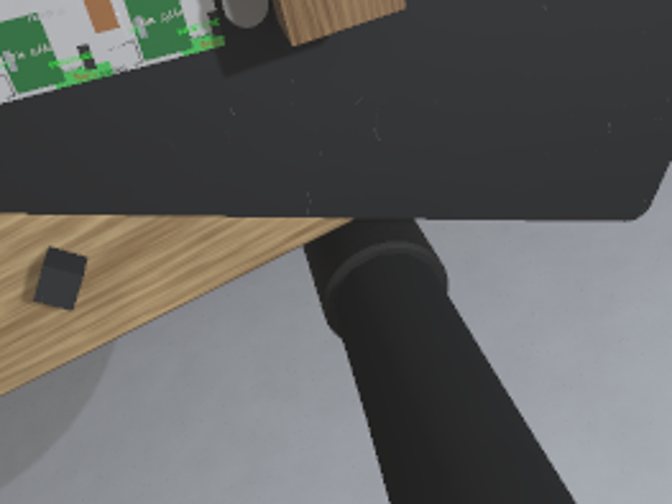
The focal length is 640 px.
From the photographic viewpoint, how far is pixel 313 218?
426 mm

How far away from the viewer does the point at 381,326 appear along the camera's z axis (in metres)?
0.366

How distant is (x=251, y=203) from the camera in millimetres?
411

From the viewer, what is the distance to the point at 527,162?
437 millimetres

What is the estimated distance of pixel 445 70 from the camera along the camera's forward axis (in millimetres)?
395

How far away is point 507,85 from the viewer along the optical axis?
0.407 m

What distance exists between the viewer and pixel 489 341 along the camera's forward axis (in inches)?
31.05

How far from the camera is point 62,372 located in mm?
1146

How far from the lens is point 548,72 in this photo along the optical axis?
0.409 m
